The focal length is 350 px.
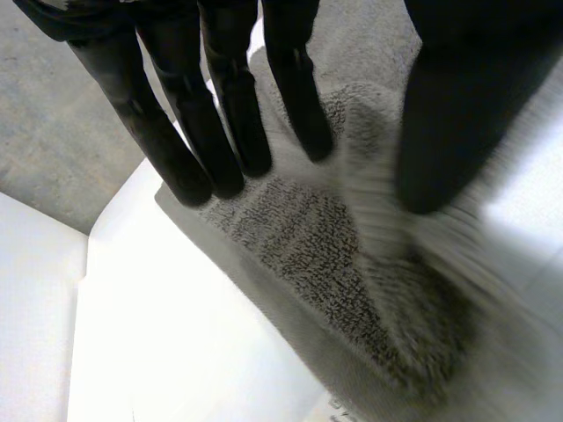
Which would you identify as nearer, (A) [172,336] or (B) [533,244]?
(B) [533,244]

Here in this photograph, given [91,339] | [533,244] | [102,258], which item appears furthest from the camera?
[102,258]

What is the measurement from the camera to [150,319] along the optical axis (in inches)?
10.07

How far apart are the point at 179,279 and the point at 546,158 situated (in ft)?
0.758

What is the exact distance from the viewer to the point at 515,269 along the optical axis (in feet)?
0.371

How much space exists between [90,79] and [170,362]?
44.5 cm

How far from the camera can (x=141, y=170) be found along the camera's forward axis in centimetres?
53.0

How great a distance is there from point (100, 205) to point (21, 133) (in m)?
0.145

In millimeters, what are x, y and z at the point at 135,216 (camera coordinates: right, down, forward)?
(-179, 3, 421)

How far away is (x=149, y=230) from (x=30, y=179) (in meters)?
0.278

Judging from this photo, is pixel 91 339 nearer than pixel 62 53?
Yes

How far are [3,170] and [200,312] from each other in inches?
17.73

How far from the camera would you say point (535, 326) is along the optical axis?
0.335 ft

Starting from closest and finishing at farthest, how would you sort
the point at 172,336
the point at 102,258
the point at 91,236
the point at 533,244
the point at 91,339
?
the point at 533,244
the point at 172,336
the point at 91,339
the point at 102,258
the point at 91,236

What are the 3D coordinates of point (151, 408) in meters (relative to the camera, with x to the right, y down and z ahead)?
(-0.076, 0.114, 0.200)

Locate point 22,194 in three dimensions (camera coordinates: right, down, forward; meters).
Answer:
(-0.383, -0.028, 0.504)

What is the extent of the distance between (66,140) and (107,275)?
10.01 inches

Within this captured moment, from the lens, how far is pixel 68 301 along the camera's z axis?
1.243 ft

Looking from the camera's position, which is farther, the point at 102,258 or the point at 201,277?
the point at 102,258

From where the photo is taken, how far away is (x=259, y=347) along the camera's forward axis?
169mm

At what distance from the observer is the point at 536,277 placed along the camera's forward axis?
109 mm

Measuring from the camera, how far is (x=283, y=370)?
0.502 feet

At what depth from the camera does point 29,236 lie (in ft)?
1.428
